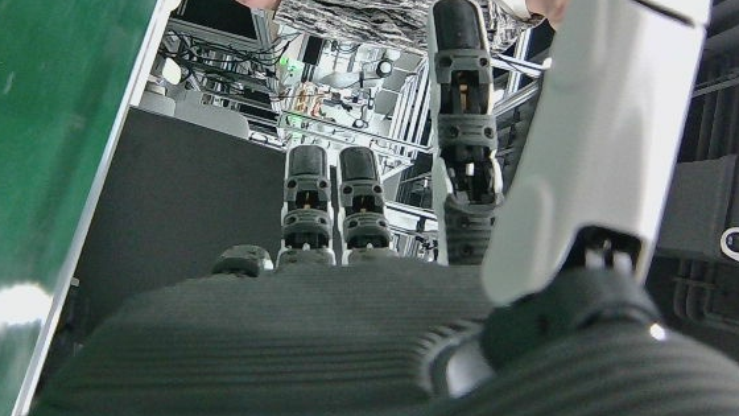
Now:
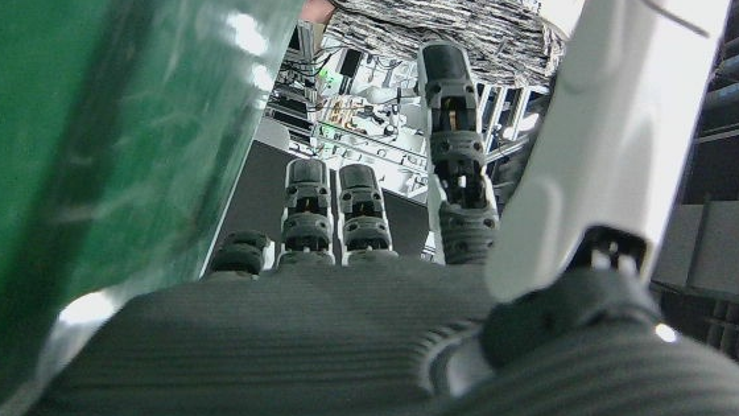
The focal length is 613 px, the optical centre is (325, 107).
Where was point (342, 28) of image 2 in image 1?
[291, 14]
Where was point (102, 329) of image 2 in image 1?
on the gripper
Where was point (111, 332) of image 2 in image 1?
on the gripper
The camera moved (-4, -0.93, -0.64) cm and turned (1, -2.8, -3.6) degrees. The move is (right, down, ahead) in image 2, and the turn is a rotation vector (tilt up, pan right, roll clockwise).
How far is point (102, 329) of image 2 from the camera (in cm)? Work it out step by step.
Match in image 1: it moves with the camera, so can't triangulate
Estimated depth ≈ 10.3 cm
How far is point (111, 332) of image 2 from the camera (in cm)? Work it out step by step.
Match in image 1: it moves with the camera, so can't triangulate
Estimated depth ≈ 10.2 cm
